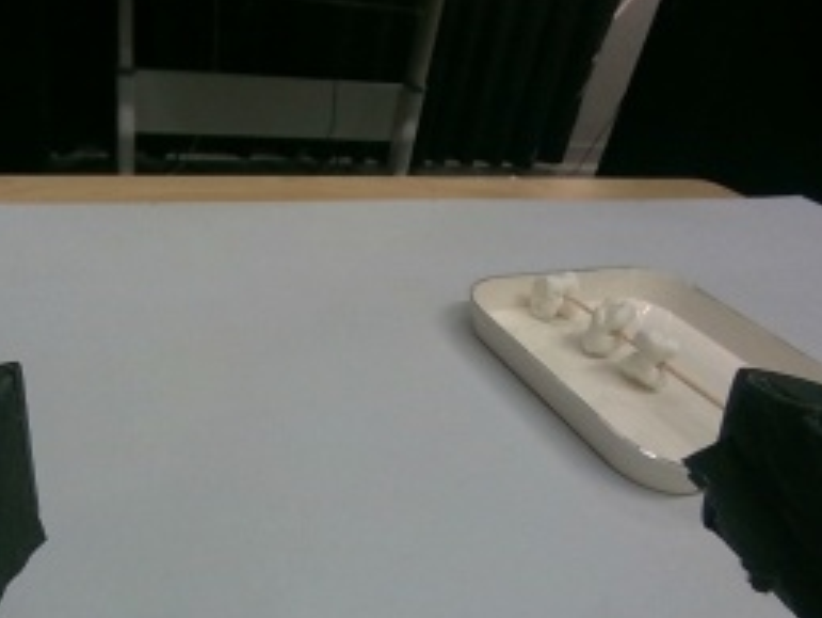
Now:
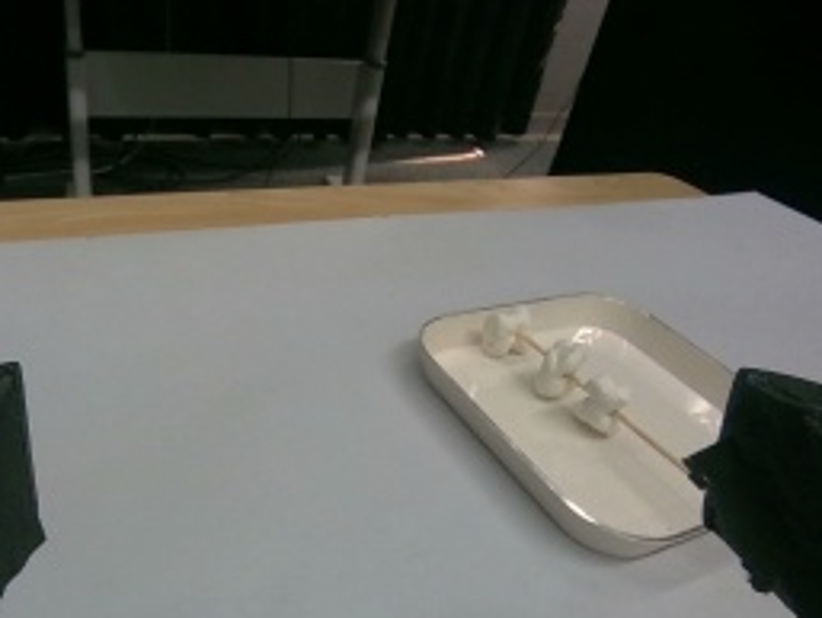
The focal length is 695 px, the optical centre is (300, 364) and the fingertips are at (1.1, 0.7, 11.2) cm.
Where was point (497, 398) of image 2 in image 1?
[548, 354]
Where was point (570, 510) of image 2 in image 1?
[629, 448]
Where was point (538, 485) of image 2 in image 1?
[595, 427]
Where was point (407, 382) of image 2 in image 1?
[458, 339]
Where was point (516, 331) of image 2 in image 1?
[564, 293]
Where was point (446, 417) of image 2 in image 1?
[499, 371]
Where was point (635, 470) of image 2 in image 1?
[683, 420]
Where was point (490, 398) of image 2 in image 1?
[542, 353]
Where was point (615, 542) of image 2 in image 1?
[672, 476]
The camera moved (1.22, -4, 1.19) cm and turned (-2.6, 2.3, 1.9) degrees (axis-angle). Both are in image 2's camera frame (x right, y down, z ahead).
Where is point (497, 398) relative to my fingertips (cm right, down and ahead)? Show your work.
Same point in image 1: (548, 354)
Lens distortion: small
Without the rotation = (548, 354) rotated by (2.6, -2.3, -1.9) degrees = (516, 315)
Shift in y = 315 − 398 = -83 px
Pixels from centre = 315 − 364 = -49 px
Depth = (focal length × move down − pixels from centre × move ahead) ÷ shift = (695 × (-4) − (-49) × 1.19) ÷ (-83) = (-2780 − (-58.31)) ÷ (-83) = -2721.69 ÷ (-83) = 32.8 cm
Right of the camera = (x − centre x) × depth ÷ focal length = (497 − 300) × 32.8 ÷ 695 = 9.3 cm
Down from the camera = (y − centre y) × depth ÷ focal length = (398 − 364) × 32.8 ÷ 695 = 1.6 cm
From the fingertips = (right, down, depth) − fingertips = (9.3, 1.6, 32.8) − (1.1, 0.7, 11.2) = (8.2, 0.9, 21.6) cm
Between the fingers? no
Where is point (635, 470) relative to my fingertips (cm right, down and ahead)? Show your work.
Same point in image 1: (683, 420)
Lens distortion: small
Without the rotation = (683, 420) rotated by (2.6, -2.3, -1.9) degrees = (648, 376)
Shift in y = 376 − 470 = -94 px
Pixels from centre = 376 − 364 = 12 px
Depth = (focal length × move down − pixels from centre × move ahead) ÷ shift = (695 × (-4) − 12 × 1.19) ÷ (-94) = (-2780 − 14.28) ÷ (-94) = -2794.28 ÷ (-94) = 29.7 cm
Right of the camera = (x − centre x) × depth ÷ focal length = (635 − 300) × 29.7 ÷ 695 = 14.3 cm
Down from the camera = (y − centre y) × depth ÷ focal length = (470 − 364) × 29.7 ÷ 695 = 4.5 cm
From the fingertips = (right, down, depth) − fingertips = (14.3, 4.5, 29.7) − (1.1, 0.7, 11.2) = (13.2, 3.8, 18.5) cm
Between the fingers? no
